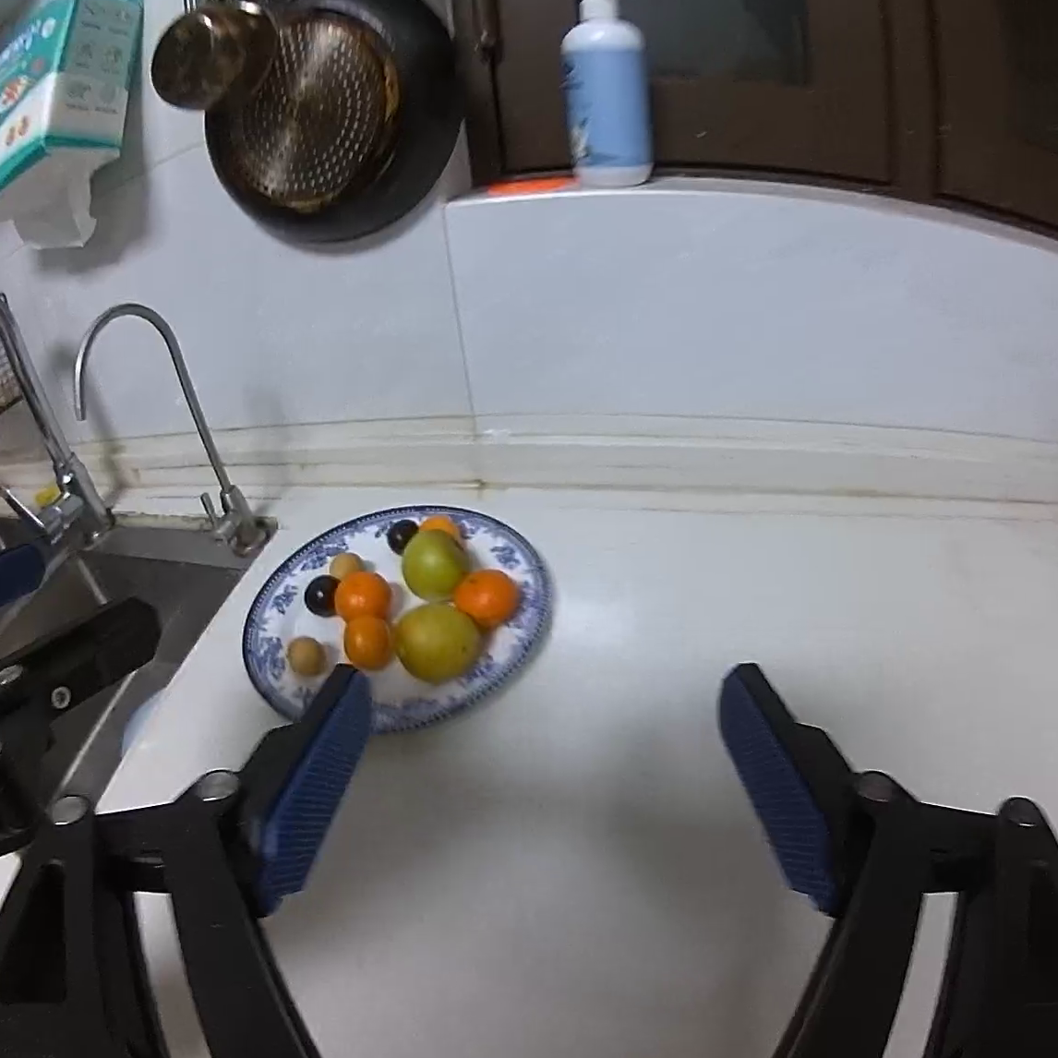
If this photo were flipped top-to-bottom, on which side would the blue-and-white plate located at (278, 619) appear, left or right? Left.
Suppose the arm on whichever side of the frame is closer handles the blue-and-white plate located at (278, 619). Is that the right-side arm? No.
